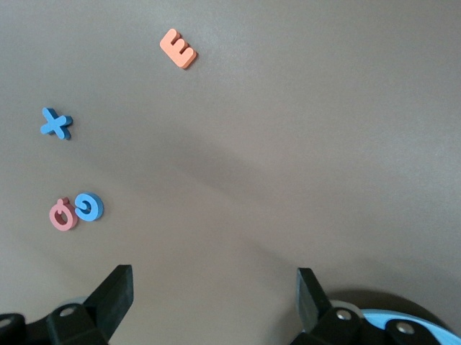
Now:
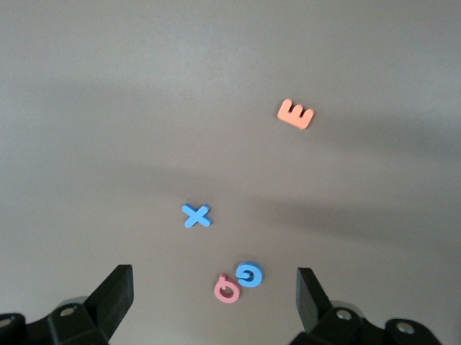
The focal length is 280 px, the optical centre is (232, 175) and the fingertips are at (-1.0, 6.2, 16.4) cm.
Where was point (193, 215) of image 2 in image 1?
[51, 122]
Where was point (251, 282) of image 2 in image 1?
[87, 215]
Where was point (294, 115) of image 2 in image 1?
[175, 48]
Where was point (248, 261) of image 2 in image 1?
[90, 192]
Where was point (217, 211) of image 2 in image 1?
[79, 127]
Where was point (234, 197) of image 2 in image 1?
[98, 117]
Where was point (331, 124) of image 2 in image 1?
[209, 73]
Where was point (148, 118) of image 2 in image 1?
out of view
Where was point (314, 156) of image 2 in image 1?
[184, 101]
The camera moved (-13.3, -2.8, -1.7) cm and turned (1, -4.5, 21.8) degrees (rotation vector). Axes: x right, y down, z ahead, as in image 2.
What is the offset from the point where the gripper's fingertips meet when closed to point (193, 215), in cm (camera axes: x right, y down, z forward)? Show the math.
In image 1: (51, 122)
Lens distortion: small
Corrected for the turn = (51, 122) rotated by (-1, 4.5, -21.8) degrees = (75, 193)
Parallax in x = 75 - 193 = -118 px
Pixels from centre = 75 - 232 = -157 px
Depth = (focal length * move right - pixels from centre * move ahead) / parallax = (280 * (-13.3) - (-157) * (-1.7)) / (-118) = (-3724 - 266.9) / (-118) = -3990.9 / (-118) = 33.8 cm
Right of the camera = (x - centre x) * depth / focal length = (193 - 232) * 33.8 / 280 = -4.7 cm
Down from the camera = (y - centre y) * depth / focal length = (215 - 175) * 33.8 / 280 = 4.8 cm
Offset = (right, down, depth) - fingertips = (-4.7, 4.8, 33.8) - (-1.0, 6.2, 16.4) = (-3.7, -1.4, 17.4) cm
Would closing now pinch that exact spot? no
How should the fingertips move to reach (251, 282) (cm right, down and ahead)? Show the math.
In image 1: (87, 215)
Lens distortion: small
Corrected for the turn = (87, 215) rotated by (-1, 4.5, -21.8) degrees = (138, 264)
Parallax in x = 138 - 251 = -113 px
Pixels from centre = 138 - 232 = -94 px
Depth = (focal length * move right - pixels from centre * move ahead) / parallax = (280 * (-13.3) - (-94) * (-1.7)) / (-113) = (-3724 - 159.8) / (-113) = -3883.8 / (-113) = 34.4 cm
Right of the camera = (x - centre x) * depth / focal length = (251 - 232) * 34.4 / 280 = 2.3 cm
Down from the camera = (y - centre y) * depth / focal length = (282 - 175) * 34.4 / 280 = 13.1 cm
Offset = (right, down, depth) - fingertips = (2.3, 13.1, 34.4) - (-1.0, 6.2, 16.4) = (3.3, 6.9, 18.0) cm
Would closing now pinch that exact spot? no
